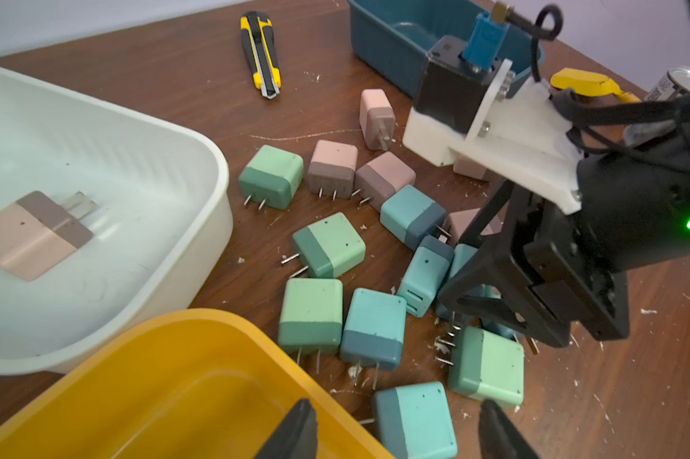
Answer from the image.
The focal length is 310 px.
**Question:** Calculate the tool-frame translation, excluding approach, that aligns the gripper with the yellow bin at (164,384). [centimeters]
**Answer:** Left: 13.5 cm / down: 7.1 cm.

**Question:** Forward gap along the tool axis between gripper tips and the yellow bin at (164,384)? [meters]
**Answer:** Around 0.063 m.

